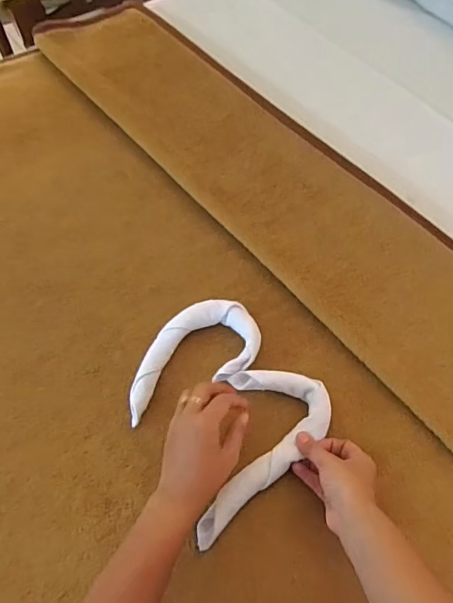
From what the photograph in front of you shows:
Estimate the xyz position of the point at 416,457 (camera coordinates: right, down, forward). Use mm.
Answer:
(231, 190, 541)

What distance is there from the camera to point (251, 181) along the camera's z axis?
0.774m

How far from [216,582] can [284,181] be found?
586 mm

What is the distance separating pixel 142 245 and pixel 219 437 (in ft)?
1.177

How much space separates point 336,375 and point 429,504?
0.612 ft

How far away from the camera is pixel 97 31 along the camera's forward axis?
3.250 ft

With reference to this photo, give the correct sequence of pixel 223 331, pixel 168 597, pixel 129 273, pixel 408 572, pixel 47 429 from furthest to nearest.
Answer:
pixel 129 273 > pixel 223 331 > pixel 47 429 > pixel 168 597 > pixel 408 572

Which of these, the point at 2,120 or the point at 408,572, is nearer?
the point at 408,572

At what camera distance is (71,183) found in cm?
81.1

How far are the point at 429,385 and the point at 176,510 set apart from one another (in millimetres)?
347

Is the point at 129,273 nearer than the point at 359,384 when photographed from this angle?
No

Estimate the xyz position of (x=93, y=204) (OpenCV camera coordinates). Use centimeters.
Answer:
(-21.5, -15.8, 78.8)

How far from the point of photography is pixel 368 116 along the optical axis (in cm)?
93.0

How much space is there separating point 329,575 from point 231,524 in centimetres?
11.9

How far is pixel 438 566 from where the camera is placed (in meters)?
0.480

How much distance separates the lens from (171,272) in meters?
0.708

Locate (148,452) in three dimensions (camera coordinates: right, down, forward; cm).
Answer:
(-9.1, 18.2, 56.0)

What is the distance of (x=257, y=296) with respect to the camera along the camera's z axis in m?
0.665

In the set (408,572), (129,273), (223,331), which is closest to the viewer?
(408,572)

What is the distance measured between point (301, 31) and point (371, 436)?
3.177ft

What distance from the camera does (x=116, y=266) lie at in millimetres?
719

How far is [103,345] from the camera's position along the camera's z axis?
636 mm

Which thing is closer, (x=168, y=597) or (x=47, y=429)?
(x=168, y=597)
